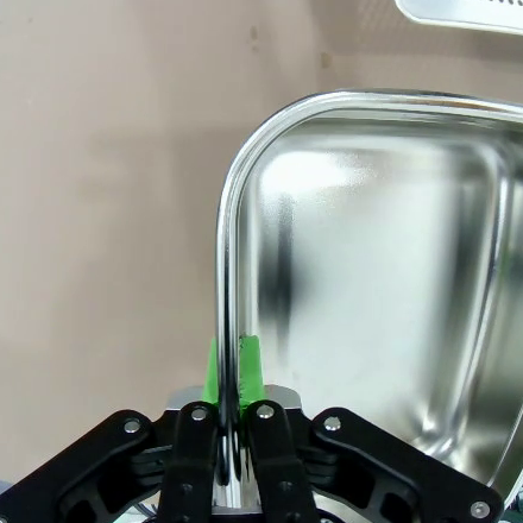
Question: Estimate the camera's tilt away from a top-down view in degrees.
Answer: 12

